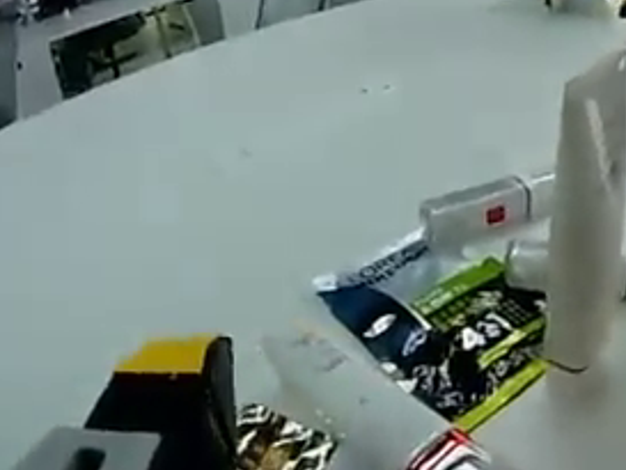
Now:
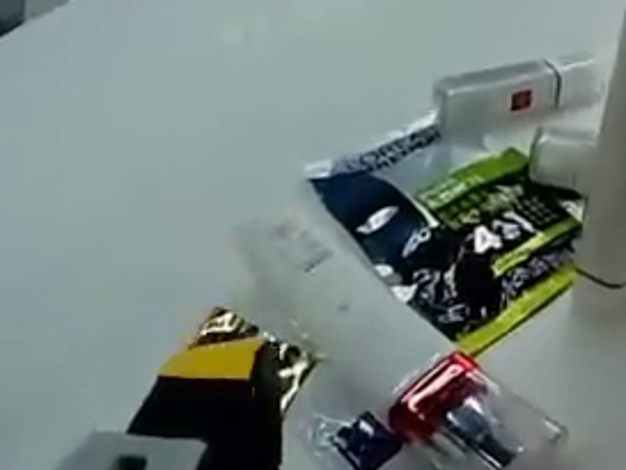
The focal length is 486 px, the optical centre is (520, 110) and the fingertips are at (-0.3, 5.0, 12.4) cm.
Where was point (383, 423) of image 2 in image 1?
out of view
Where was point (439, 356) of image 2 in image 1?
[438, 433]
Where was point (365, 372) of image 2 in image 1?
[381, 449]
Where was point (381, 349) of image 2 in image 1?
[393, 430]
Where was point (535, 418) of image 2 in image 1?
out of view
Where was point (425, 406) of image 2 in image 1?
out of view
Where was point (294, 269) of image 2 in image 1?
[316, 370]
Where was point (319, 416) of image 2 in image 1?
out of view
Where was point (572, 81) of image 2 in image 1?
[540, 193]
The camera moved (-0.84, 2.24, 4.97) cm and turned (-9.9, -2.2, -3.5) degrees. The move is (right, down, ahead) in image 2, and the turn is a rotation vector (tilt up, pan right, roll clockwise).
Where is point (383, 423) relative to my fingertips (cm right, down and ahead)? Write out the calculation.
In image 1: out of view, so can't triangulate
Estimated depth ~ 14.0 cm
Right of the camera ~ -4.8 cm
Down from the camera ~ 11.0 cm
From the fingertips = (right, down, depth) - fingertips = (-4.8, 11.0, 14.0) - (-0.3, 5.0, 12.4) = (-4.5, 6.0, 1.6) cm
If I closed now, would that point be between the fingertips? no
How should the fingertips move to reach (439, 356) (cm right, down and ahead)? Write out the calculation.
In image 1: (438, 433)
Lens distortion: too large to triangulate
Estimated depth ~ 15.1 cm
Right of the camera ~ -2.8 cm
Down from the camera ~ 8.5 cm
From the fingertips = (right, down, depth) - fingertips = (-2.8, 8.5, 15.1) - (-0.3, 5.0, 12.4) = (-2.5, 3.5, 2.7) cm
If I closed now, would that point be between the fingertips? no
